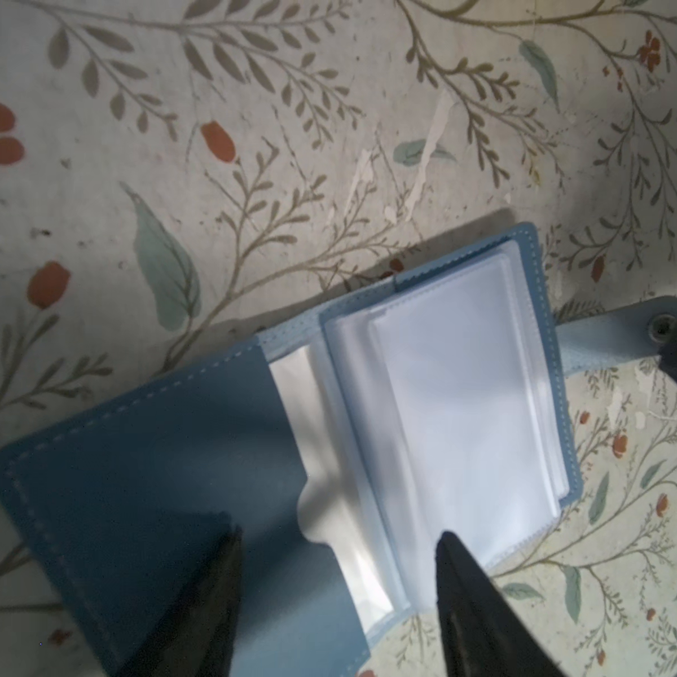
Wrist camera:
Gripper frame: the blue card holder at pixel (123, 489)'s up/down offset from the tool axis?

0.8 inches up

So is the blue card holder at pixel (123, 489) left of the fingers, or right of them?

left

